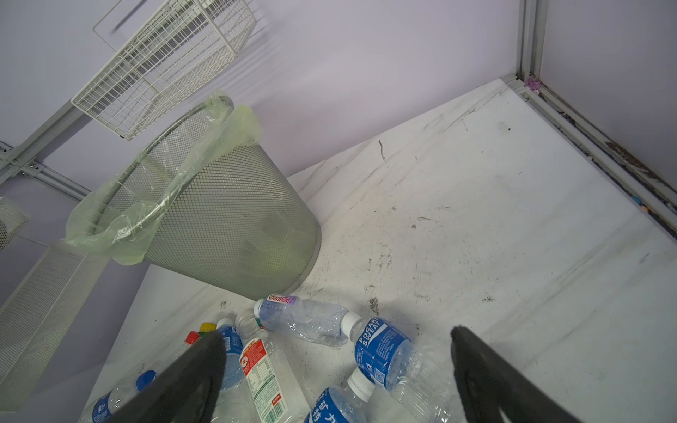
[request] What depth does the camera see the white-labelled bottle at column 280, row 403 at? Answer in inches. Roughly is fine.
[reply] 12 in
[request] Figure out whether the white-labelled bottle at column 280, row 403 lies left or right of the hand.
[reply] Left
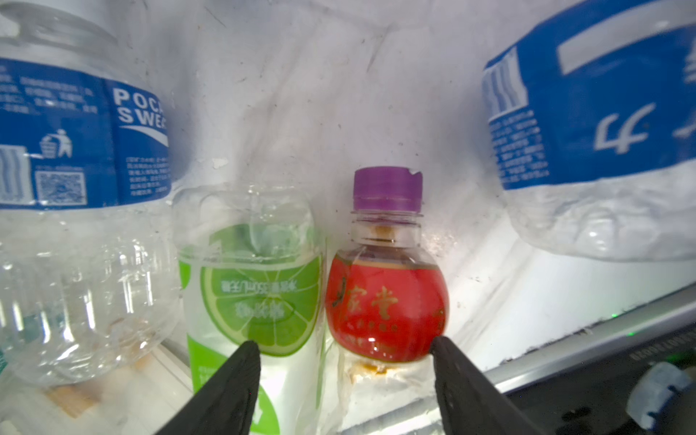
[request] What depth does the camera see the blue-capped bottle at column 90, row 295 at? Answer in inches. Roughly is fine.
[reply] 4 in
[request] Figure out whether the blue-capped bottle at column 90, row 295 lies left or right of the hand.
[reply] Left
